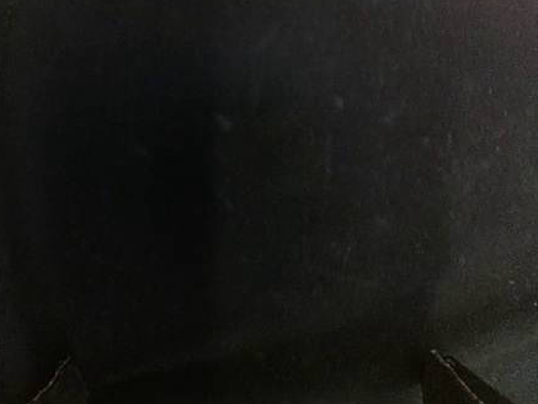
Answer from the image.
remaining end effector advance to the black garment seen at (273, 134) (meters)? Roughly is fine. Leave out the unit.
0.02
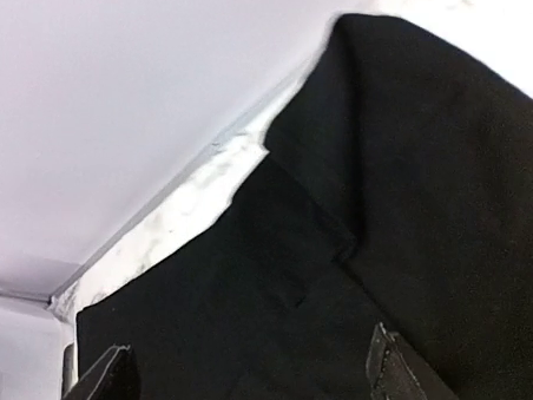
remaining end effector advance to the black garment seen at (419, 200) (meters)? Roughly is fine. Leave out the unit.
0.11
